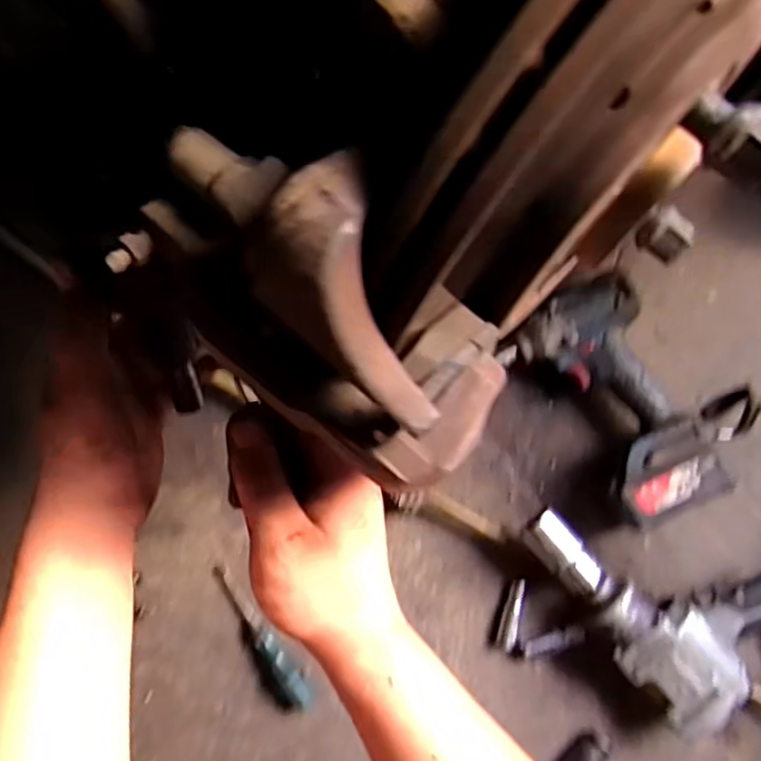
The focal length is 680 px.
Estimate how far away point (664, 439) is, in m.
0.621
